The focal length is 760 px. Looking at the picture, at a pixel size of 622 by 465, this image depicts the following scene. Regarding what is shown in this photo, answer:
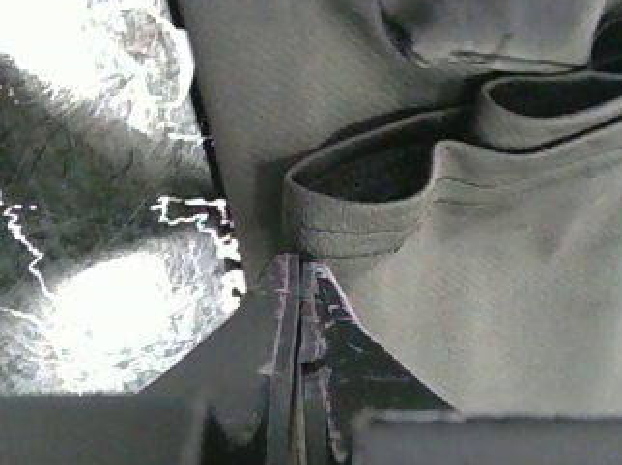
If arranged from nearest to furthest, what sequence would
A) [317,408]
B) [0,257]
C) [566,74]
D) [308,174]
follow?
[317,408]
[0,257]
[308,174]
[566,74]

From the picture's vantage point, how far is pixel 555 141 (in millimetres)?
189

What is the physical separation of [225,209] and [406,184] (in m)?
0.044

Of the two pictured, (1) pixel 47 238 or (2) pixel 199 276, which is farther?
(2) pixel 199 276

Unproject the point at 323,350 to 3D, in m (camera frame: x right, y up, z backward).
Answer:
(0.002, -0.015, -0.099)

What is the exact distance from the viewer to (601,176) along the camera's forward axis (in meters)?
0.210

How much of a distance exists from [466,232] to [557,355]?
0.071 metres

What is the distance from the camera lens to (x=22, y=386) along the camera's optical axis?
15.3cm

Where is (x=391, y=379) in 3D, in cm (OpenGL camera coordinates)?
(0.9, -1.7, -9.0)

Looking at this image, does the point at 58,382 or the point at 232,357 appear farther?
the point at 58,382

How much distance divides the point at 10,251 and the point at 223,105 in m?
0.049

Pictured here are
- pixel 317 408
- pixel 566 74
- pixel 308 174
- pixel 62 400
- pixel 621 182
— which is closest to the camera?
pixel 62 400

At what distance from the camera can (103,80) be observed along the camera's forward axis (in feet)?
0.455

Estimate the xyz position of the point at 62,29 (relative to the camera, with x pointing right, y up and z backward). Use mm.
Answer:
(-44, 36, -131)

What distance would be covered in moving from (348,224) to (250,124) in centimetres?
3.0

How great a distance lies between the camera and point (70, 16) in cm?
13.1

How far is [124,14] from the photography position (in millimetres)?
136

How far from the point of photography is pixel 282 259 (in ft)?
0.484

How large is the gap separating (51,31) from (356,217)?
7.1cm

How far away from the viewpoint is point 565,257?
0.222 metres

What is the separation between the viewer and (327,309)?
116mm

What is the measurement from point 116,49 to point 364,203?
0.194 feet

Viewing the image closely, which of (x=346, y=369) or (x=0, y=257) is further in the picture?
(x=0, y=257)
